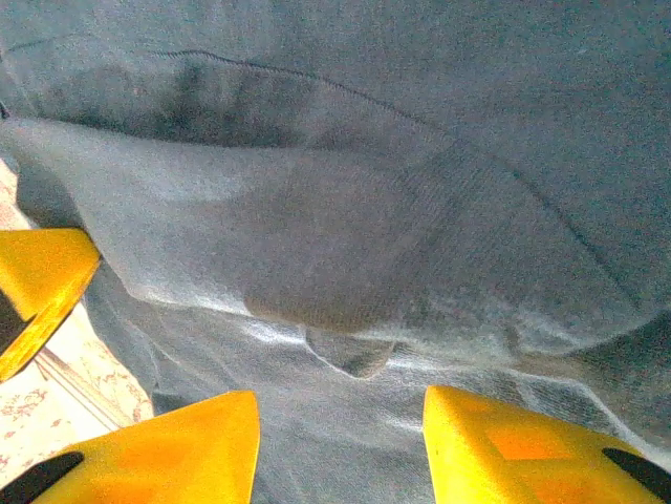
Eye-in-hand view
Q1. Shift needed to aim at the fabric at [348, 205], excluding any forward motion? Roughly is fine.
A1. right 0 centimeters, up 4 centimeters

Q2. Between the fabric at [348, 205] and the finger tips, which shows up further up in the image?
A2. the fabric at [348, 205]

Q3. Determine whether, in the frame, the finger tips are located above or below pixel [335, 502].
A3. above

